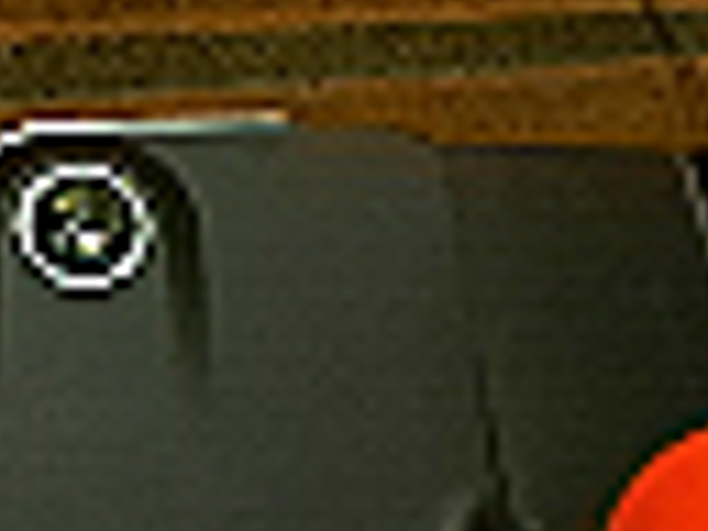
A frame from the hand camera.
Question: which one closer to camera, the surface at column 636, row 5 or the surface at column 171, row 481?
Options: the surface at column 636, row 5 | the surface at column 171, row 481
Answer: the surface at column 171, row 481

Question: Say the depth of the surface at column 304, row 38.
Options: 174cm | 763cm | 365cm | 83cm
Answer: 83cm

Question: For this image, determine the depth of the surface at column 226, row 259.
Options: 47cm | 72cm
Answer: 47cm

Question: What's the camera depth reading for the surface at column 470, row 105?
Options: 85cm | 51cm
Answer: 85cm

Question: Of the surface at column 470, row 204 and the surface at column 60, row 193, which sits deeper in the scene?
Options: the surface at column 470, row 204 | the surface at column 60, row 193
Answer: the surface at column 470, row 204

